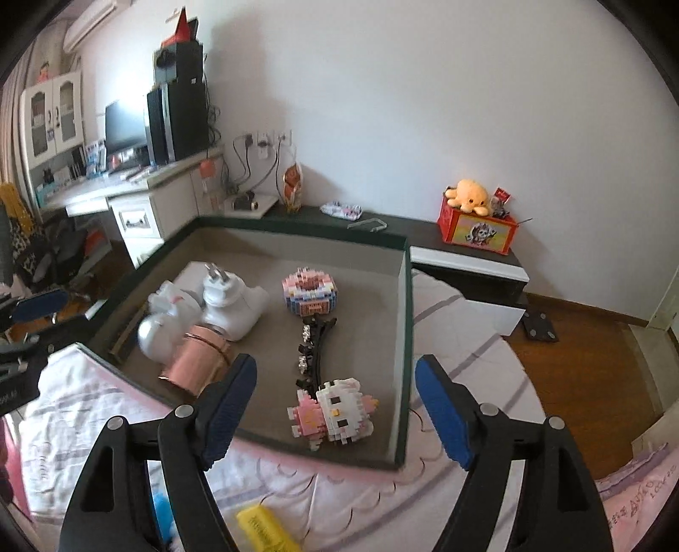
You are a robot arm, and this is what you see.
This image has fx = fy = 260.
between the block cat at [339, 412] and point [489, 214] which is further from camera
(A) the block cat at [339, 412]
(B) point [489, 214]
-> B
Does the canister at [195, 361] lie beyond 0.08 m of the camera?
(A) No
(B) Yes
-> B
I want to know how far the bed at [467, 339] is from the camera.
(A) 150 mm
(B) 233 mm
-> B
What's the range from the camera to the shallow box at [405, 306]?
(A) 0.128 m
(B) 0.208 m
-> B
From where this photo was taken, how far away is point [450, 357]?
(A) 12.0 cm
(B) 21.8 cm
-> B
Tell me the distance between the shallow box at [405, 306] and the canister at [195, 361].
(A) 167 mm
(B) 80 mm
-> A
